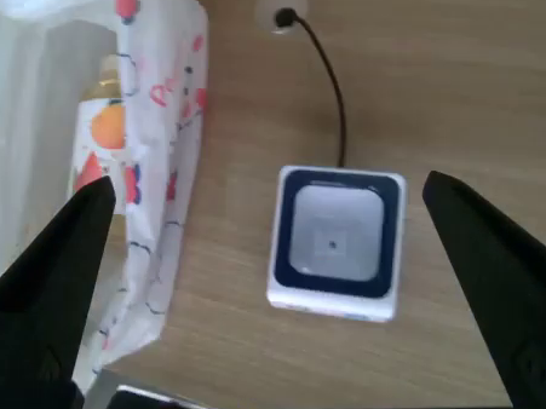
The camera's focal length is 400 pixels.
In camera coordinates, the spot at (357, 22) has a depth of 16.3 in.
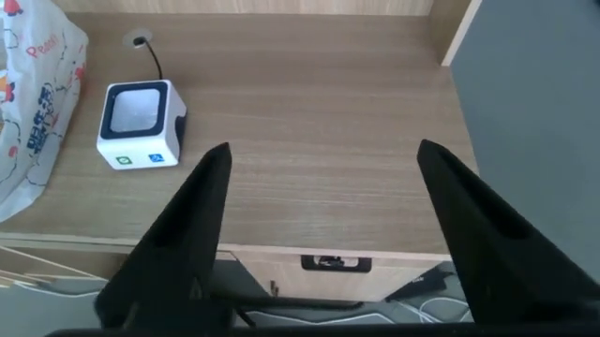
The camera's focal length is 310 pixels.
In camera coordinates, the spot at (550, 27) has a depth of 66.2 in.
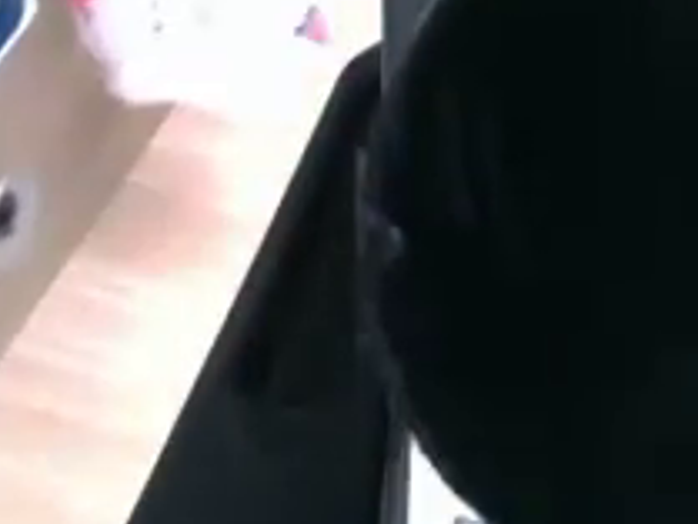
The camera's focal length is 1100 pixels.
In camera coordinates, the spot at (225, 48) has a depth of 21.9 in.
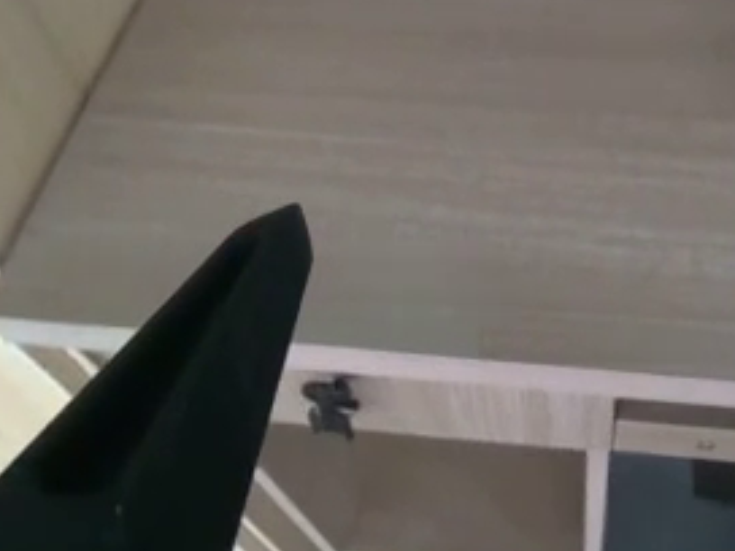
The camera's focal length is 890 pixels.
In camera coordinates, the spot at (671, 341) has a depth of 15.9 in.
